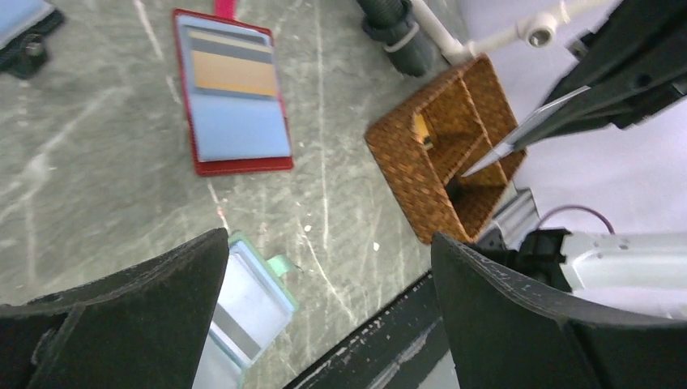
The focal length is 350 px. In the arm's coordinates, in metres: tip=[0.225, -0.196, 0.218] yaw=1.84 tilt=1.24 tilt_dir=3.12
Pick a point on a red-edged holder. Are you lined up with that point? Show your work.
Red-edged holder: at (235, 166)
Going straight down, the gripper lands at: (185, 259)
Offset right in the picture ≈ 0.032 m
Offset up in the picture ≈ 0.091 m
Picture right, in the arm's axes = (cos(yaw), sin(yaw)) = (cos(1.84), sin(1.84)) = (-0.266, 0.964)
Picture up, in the arm's axes = (-sin(yaw), cos(yaw)) = (-0.964, -0.266)
Move = offset right × picture right + offset up × picture up = 0.032 × (-0.266, 0.964) + 0.091 × (-0.964, -0.266) = (-0.096, 0.007) m
Goal = tip + move = (0.225, -0.196) + (-0.096, 0.007) = (0.129, -0.189) m
Distance to move = √((-0.096)² + 0.007²) = 0.096 m
Lined up (within 0.02 m)? 0.096 ≥ 0.02, so no
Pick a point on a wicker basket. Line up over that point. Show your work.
Wicker basket: at (458, 109)
Going straight down, the gripper lands at: (185, 259)
Offset right in the picture ≈ 0.341 m
Offset up in the picture ≈ 0.237 m
Picture right, in the arm's axes = (cos(yaw), sin(yaw)) = (cos(1.84), sin(1.84)) = (-0.266, 0.964)
Picture up, in the arm's axes = (-sin(yaw), cos(yaw)) = (-0.964, -0.266)
Move = offset right × picture right + offset up × picture up = 0.341 × (-0.266, 0.964) + 0.237 × (-0.964, -0.266) = (-0.319, 0.266) m
Goal = tip + move = (0.225, -0.196) + (-0.319, 0.266) = (-0.094, 0.070) m
Distance to move = √((-0.319)² + 0.266²) = 0.415 m
Already lined up (within 0.02 m)? 0.415 ≥ 0.02, so no
